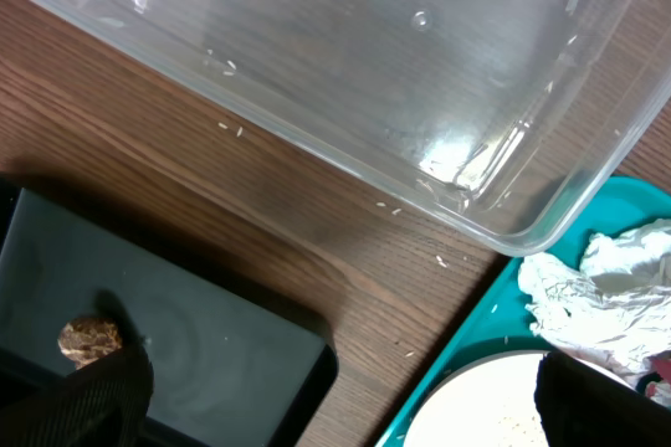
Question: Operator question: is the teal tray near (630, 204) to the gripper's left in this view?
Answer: No.

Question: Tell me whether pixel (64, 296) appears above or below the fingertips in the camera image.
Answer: Above.

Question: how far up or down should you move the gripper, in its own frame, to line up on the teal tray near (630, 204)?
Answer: Down 0.032 m.

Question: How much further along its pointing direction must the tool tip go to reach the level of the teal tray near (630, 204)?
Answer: 0.173 m.

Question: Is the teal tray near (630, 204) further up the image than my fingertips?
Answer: Yes.

